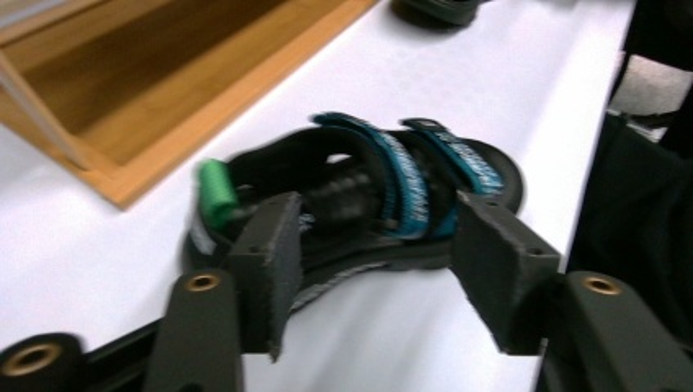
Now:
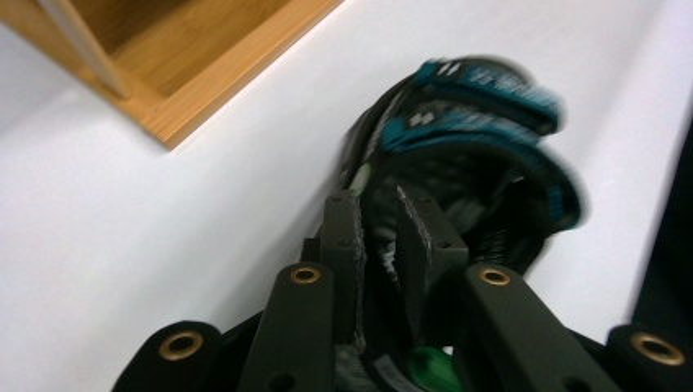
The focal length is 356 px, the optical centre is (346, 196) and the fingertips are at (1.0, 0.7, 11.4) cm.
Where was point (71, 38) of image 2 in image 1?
[36, 122]
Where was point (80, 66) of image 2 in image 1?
[49, 145]
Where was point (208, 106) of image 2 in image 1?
[158, 171]
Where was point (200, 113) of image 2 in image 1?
[151, 177]
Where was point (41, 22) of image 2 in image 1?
[21, 112]
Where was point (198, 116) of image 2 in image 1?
[149, 180]
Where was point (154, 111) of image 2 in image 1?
[110, 179]
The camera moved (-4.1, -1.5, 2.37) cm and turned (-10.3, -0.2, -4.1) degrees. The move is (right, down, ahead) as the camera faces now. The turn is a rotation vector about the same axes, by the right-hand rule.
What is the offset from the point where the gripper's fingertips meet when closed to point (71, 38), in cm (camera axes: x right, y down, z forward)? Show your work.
Same point in image 1: (36, 122)
Lens distortion: small
With the camera's turn undone = (36, 122) rotated by (10.3, 0.2, 4.1) degrees = (28, 28)
Parallax in x = 28 - 71 = -43 px
Pixels from centre = 28 - 346 = -318 px
Depth = (focal length * move right - pixels from centre * move ahead) / parallax = (356 * (-4.1) - (-318) * 2.37) / (-43) = (-1459.6 - (-753.66)) / (-43) = -705.94 / (-43) = 16.4 cm
Right of the camera: about -12.8 cm
Down from the camera: about -7.4 cm
From the fingertips = (right, down, depth) - fingertips = (-12.8, -7.4, 16.4) - (1.0, 0.7, 11.4) = (-13.8, -8.1, 5.0) cm
If I closed now, would that point be between the fingertips? no
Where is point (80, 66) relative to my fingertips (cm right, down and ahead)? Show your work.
Same point in image 1: (49, 145)
Lens distortion: small
With the camera's turn undone = (49, 145) rotated by (10.3, 0.2, 4.1) degrees = (44, 55)
Parallax in x = 44 - 80 = -36 px
Pixels from centre = 44 - 346 = -302 px
Depth = (focal length * move right - pixels from centre * move ahead) / parallax = (356 * (-4.1) - (-302) * 2.37) / (-36) = (-1459.6 - (-715.74)) / (-36) = -743.86 / (-36) = 20.7 cm
Right of the camera: about -15.6 cm
Down from the camera: about -7.7 cm
From the fingertips = (right, down, depth) - fingertips = (-15.6, -7.7, 20.7) - (1.0, 0.7, 11.4) = (-16.6, -8.4, 9.3) cm
If I closed now, would that point be between the fingertips? no
